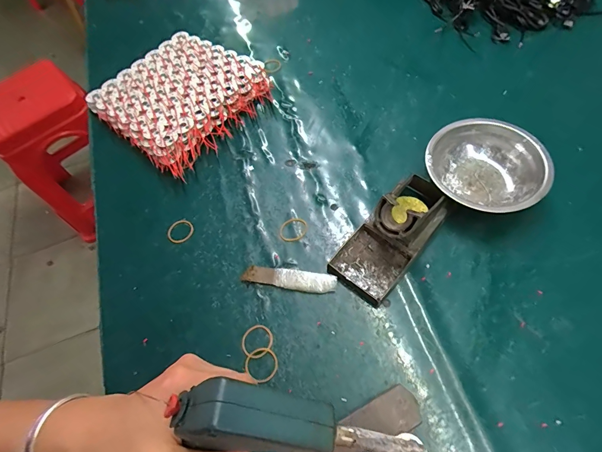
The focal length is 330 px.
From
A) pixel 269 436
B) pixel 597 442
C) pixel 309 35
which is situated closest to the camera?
pixel 269 436

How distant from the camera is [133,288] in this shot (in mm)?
381

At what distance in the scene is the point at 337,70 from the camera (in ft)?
1.741

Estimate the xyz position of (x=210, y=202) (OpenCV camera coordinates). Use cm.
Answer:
(-11.8, -3.0, 43.0)

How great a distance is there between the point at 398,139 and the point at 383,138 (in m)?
0.020

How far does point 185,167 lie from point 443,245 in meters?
0.345

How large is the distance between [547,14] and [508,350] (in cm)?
52.4

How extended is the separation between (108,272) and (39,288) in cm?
84.2

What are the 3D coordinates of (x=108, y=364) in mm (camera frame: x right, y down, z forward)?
(-197, 141, 337)

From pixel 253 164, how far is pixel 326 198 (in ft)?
0.385

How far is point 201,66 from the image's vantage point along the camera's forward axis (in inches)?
20.94

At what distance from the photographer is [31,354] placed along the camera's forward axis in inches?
40.34

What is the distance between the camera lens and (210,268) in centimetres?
38.5

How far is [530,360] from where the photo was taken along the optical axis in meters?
0.306

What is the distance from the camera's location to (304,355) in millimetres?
330

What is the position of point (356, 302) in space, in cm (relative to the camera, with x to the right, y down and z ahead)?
(5.9, 8.2, 35.1)

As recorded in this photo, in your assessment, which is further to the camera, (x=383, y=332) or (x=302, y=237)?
(x=302, y=237)

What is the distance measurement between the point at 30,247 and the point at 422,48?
1.325m

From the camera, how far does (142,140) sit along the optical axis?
0.466m

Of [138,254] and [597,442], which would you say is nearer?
[597,442]

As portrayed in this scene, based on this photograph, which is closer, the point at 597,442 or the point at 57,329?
the point at 597,442

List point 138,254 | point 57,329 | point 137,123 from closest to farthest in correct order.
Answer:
point 138,254 → point 137,123 → point 57,329

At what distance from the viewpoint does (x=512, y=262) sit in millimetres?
351
